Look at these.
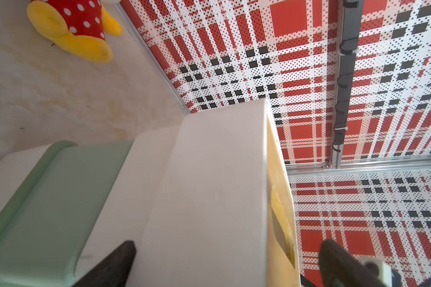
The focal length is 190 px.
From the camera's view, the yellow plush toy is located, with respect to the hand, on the left.
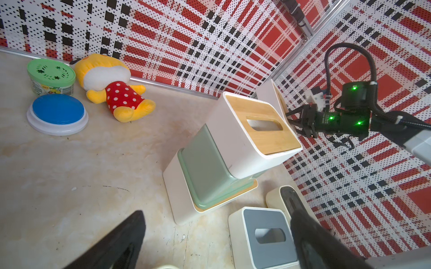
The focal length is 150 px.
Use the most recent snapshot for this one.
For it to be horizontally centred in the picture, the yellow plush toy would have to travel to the right.
